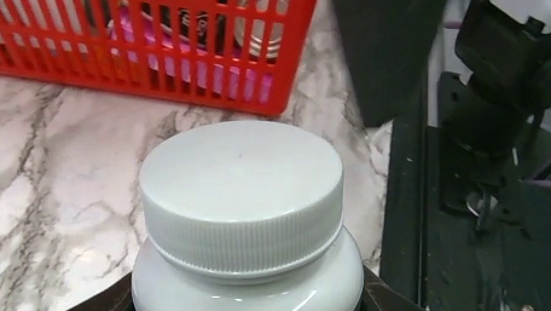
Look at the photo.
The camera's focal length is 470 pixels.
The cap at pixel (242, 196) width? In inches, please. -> 1.4 in
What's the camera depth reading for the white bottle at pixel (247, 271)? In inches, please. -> 3.1 in
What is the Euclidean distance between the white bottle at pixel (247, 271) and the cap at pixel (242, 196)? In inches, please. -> 0.5 in
